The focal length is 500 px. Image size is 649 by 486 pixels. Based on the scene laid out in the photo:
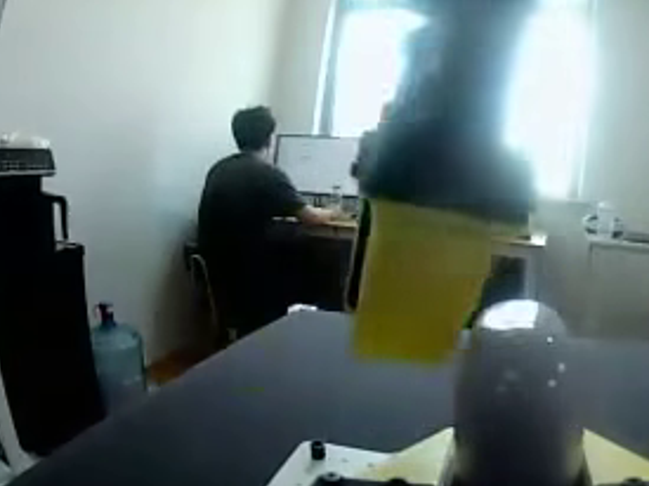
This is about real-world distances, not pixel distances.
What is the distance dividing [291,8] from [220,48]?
74.5 centimetres

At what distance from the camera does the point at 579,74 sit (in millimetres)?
2283

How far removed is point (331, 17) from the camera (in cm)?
284.5

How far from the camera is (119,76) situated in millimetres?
1921

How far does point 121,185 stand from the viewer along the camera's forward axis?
203.7 centimetres

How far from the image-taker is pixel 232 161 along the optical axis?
213.1 cm

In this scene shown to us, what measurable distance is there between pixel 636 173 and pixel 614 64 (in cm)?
62.4

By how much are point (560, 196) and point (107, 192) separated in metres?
2.216

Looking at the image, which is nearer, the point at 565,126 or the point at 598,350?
the point at 598,350

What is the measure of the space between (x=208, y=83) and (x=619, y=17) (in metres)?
2.232

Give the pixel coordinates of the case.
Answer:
(515, 409)

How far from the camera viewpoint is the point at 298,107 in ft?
9.755

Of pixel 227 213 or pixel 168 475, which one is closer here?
pixel 168 475

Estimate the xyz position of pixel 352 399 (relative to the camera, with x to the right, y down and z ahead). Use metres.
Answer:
(0.021, 0.146, 0.455)

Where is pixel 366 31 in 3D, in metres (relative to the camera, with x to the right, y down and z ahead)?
(0.183, -1.248, 2.793)

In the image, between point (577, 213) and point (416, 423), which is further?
point (577, 213)

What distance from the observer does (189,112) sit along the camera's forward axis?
7.726 ft

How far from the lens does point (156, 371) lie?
7.371 ft
